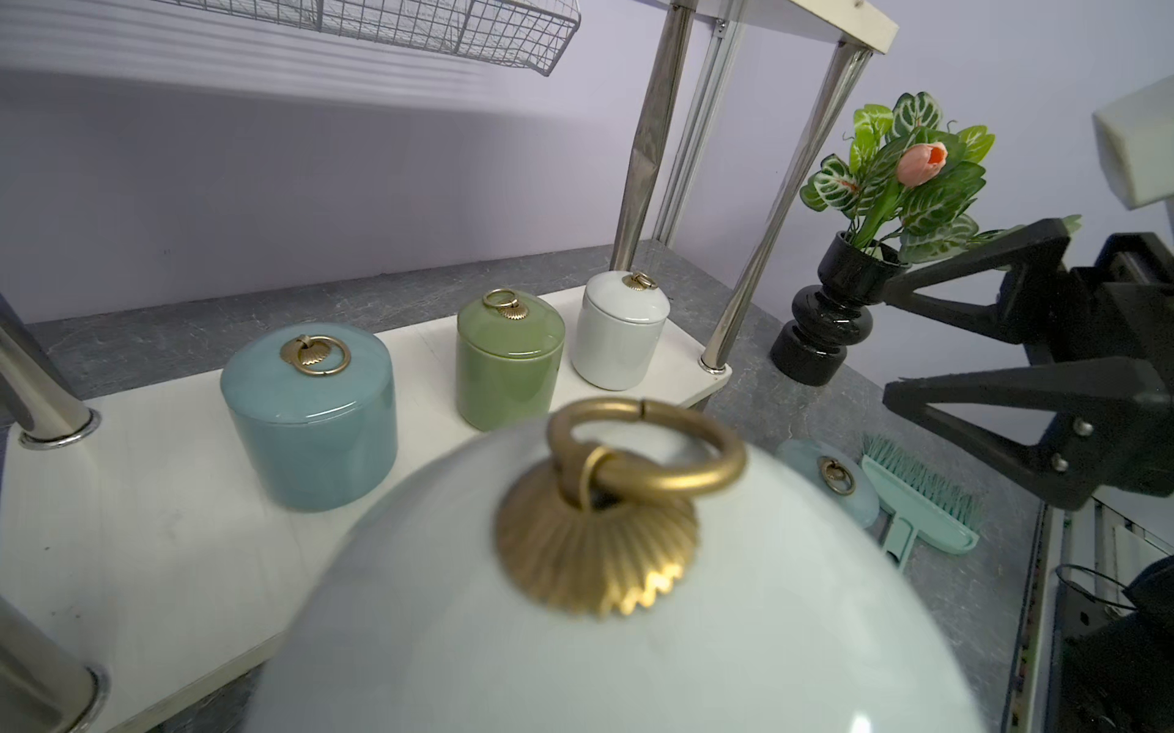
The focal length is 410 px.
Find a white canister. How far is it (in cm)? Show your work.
Pixel: (625, 303)
Edge pixels: (578, 320), (658, 339)
Size in pixels = √((658 − 578)² + (339 − 320)²) = 82 px
Actual size ≈ 6.9 cm
Distance = focal length × actual size ÷ size in pixels = 410 × 6.9 ÷ 82 = 34.5 cm
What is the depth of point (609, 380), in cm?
36.3
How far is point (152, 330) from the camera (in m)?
0.392
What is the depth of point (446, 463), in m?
0.063
